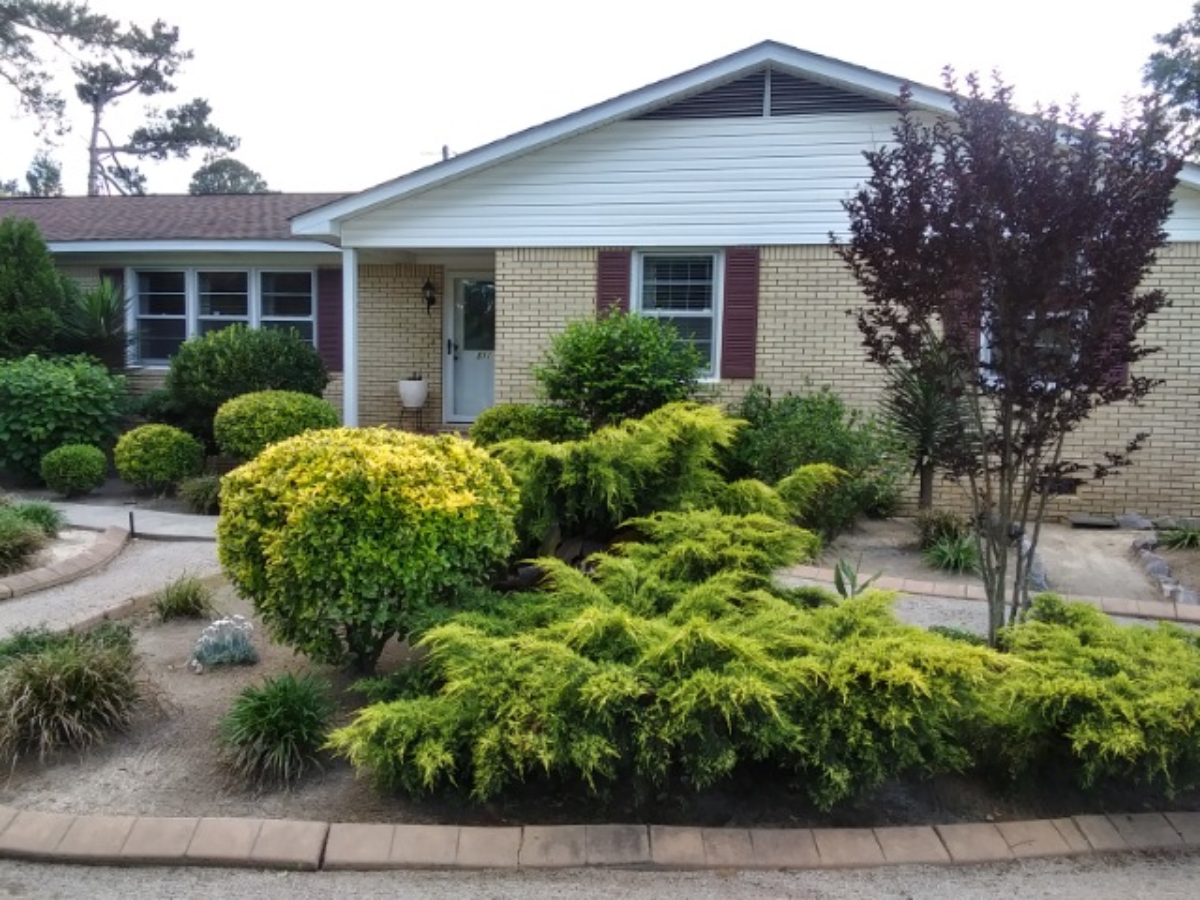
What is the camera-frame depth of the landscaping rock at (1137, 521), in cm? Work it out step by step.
Edges: (1115, 519), (1153, 522)
Real size across the line of sight ≈ 39.5 cm
Apparent size = √((1153 - 1115)² + (522 - 519)²) = 38 px
Focal length ≈ 930 px
Depth = focal length × real size / apparent size = 930 × 39.5 / 38 = 966.7 cm
